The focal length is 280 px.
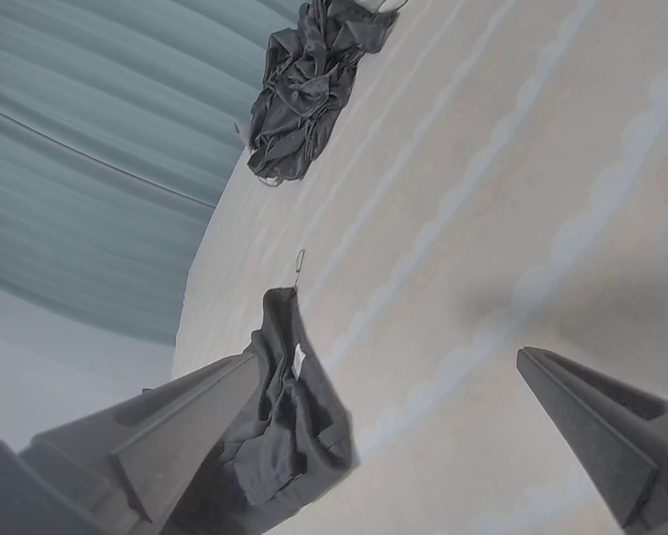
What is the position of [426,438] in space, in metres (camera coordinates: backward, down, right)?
(-0.143, 0.096, 0.047)

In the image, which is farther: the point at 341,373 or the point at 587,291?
the point at 341,373

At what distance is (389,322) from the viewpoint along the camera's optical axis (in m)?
0.190

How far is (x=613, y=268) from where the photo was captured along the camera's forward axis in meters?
0.082

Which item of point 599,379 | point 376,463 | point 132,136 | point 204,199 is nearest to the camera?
point 599,379

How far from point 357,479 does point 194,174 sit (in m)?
1.819

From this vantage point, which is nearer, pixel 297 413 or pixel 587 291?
pixel 587 291

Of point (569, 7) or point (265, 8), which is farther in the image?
point (265, 8)

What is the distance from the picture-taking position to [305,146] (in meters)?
0.393

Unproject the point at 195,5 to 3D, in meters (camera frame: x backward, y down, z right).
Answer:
(-0.989, -1.223, -0.752)

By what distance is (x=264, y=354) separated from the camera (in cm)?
33.0

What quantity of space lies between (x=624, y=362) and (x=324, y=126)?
0.393m

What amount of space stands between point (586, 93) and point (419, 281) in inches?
5.76

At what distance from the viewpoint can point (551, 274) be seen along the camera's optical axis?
105 millimetres

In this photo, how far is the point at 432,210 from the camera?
7.04 inches

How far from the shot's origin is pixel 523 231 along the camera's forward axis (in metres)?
0.121

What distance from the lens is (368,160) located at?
0.265 meters

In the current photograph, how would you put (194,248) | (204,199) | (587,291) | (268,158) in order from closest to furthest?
(587,291) → (268,158) → (204,199) → (194,248)

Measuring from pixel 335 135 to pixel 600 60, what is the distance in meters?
0.314

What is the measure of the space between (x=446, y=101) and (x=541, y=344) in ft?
0.607

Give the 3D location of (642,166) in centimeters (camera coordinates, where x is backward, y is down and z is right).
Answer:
(-7.1, -3.6, 12.7)

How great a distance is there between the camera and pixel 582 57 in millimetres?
92

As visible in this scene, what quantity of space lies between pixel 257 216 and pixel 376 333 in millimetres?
447
